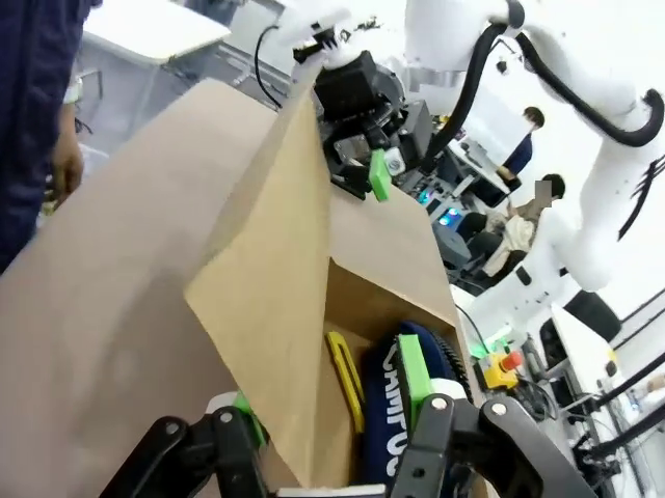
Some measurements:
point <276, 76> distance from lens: 3304 millimeters
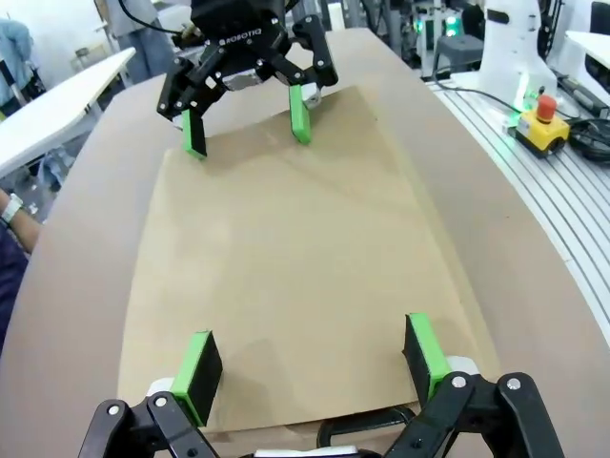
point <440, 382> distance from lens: 96 millimeters
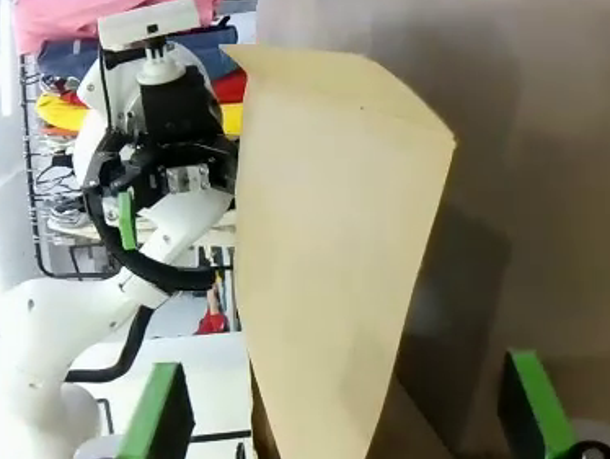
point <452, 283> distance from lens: 273 millimeters
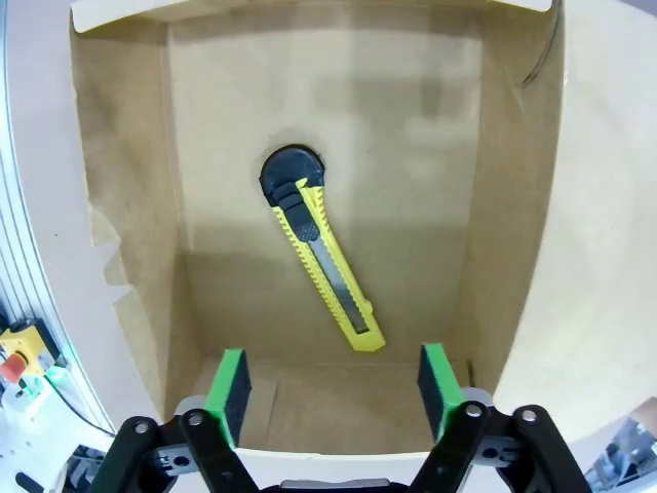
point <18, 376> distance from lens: 393 millimeters
